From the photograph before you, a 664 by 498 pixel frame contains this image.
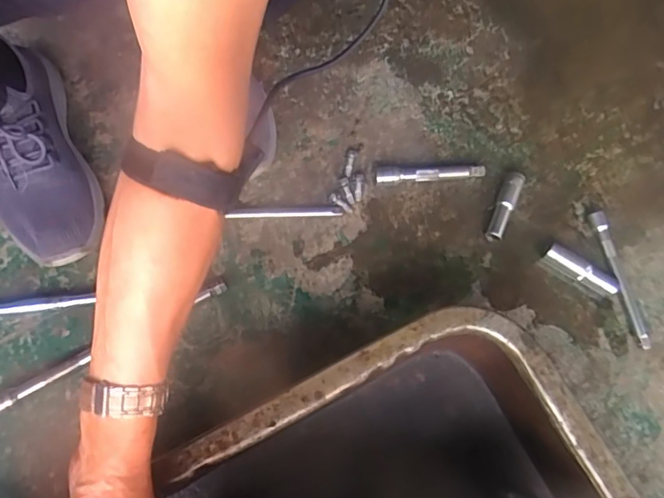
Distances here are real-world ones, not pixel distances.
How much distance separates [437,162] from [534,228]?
13.0cm

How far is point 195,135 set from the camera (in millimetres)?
268

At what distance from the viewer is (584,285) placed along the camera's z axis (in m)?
0.550

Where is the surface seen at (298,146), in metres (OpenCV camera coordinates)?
(-0.040, -0.120, 0.583)

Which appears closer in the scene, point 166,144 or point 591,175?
point 166,144

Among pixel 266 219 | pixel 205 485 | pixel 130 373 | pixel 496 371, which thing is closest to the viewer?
pixel 130 373

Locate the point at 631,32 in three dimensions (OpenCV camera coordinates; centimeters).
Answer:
(38.7, -28.0, 66.6)

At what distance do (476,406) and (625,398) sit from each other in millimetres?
155

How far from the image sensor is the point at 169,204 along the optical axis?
27.9 centimetres

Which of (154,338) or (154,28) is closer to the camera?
(154,28)

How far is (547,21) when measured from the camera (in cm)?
67.7

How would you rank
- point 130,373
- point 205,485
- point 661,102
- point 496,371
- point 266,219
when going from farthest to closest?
point 661,102
point 266,219
point 496,371
point 205,485
point 130,373

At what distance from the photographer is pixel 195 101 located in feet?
0.844

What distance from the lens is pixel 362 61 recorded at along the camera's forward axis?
61.8cm

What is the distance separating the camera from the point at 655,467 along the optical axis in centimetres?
50.3

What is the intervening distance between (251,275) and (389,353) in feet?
0.616

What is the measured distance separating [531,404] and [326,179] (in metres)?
0.308

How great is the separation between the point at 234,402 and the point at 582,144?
494mm

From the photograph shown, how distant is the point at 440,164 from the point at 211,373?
34.1 centimetres

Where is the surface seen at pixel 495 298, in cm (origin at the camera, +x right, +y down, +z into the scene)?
(17.4, 5.3, 54.3)

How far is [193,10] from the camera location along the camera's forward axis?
22.1 centimetres

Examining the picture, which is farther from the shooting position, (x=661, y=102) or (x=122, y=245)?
(x=661, y=102)

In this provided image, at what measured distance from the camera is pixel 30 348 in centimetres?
49.7
